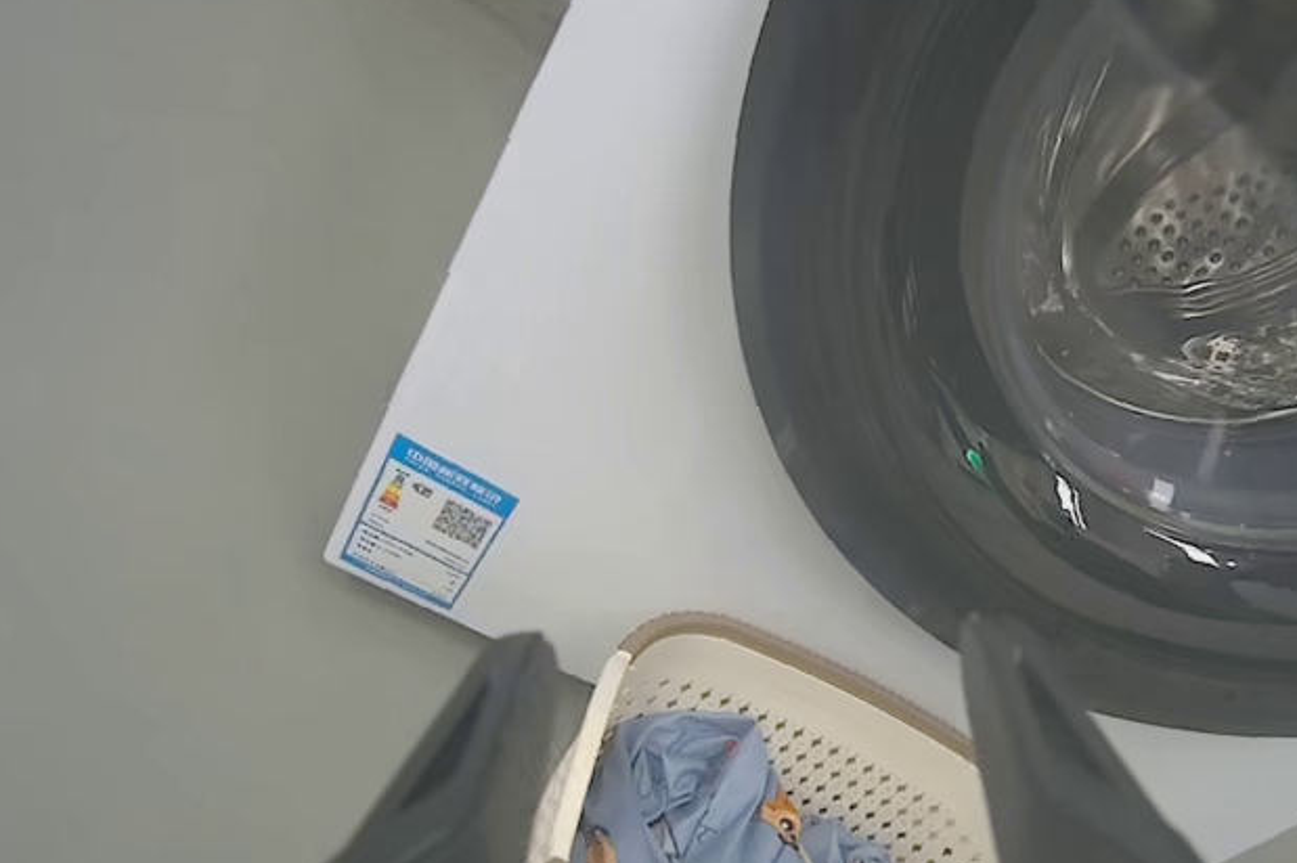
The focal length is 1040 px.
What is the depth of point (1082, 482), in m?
0.478
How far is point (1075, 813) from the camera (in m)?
0.081
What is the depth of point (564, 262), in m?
0.421
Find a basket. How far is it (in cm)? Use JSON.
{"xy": [876, 765], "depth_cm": 58.0}
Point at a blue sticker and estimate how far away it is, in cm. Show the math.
Position in the image: (428, 524)
Opposite edges: (369, 497), (483, 558)
Span in pixels = √((483 − 369)² + (558 − 497)²) = 129 px
Physical span ≈ 6.4 cm
Depth = focal length × physical span ÷ span in pixels = 1040 × 6.4 ÷ 129 = 51.6 cm
